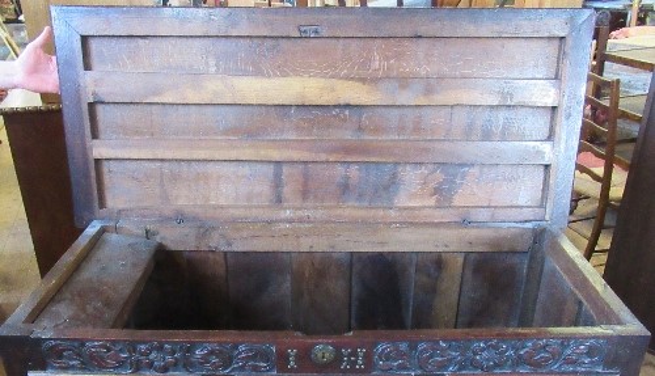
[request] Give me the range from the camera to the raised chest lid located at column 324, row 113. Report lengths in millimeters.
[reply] Depth: 2152 mm.
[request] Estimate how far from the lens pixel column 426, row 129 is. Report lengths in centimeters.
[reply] About 216.8 cm.
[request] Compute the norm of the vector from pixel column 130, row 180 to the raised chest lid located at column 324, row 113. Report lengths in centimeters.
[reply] That's roughly 51.6 cm.
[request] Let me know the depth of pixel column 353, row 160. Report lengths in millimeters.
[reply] Depth: 2177 mm.
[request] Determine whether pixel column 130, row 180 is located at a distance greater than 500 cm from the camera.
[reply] nope
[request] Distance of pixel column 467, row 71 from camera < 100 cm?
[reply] nope
